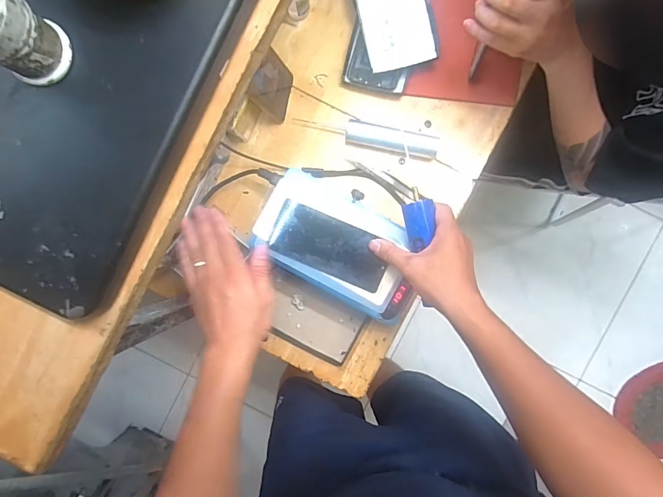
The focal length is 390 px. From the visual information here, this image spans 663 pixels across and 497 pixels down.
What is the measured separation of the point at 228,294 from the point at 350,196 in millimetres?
197

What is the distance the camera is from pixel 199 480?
1.182 feet

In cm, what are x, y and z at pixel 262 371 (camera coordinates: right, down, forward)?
(-23.5, 42.3, 134.4)

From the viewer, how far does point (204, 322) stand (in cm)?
45.3

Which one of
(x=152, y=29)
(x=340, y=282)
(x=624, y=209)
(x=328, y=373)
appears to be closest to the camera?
(x=152, y=29)

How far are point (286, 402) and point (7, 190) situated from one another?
2.248 ft

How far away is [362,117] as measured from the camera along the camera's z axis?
0.618 meters

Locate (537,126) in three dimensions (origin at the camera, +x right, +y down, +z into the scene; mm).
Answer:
(390, -231, 742)

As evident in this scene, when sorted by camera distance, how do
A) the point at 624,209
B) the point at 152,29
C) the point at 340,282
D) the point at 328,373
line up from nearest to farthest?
the point at 152,29, the point at 340,282, the point at 328,373, the point at 624,209

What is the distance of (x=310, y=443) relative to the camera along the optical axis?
66.5 centimetres

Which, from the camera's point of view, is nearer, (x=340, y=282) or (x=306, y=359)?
(x=340, y=282)

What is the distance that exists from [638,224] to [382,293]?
1.150m

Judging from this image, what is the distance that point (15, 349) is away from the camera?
0.238 metres

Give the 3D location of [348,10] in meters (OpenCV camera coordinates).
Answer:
(0.026, -0.364, 0.597)

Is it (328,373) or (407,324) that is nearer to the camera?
(328,373)

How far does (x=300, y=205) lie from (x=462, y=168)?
11.18 inches

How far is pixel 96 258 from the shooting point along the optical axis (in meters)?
0.214

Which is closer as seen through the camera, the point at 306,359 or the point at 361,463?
the point at 361,463

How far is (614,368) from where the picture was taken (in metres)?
1.251

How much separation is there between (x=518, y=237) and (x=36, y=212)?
130.1cm

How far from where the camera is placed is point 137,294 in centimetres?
24.4

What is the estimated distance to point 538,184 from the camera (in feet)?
2.576

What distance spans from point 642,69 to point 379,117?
368 mm
